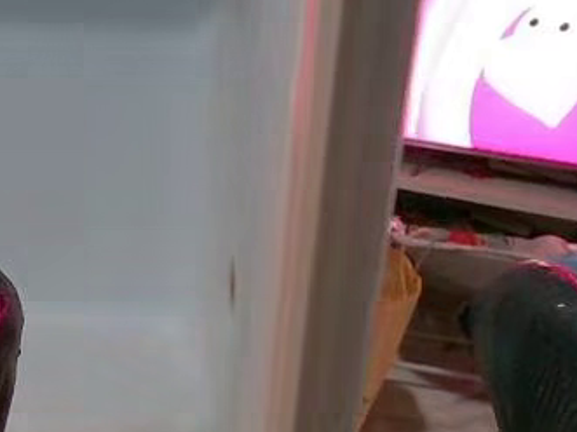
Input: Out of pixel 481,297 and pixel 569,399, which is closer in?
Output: That would be pixel 569,399.
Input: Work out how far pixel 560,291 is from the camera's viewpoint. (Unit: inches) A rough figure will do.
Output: 3 inches or so.
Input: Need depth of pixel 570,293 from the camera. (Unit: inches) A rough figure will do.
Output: Maybe 4 inches.
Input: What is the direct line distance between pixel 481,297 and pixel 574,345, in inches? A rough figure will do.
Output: It's about 1 inch.
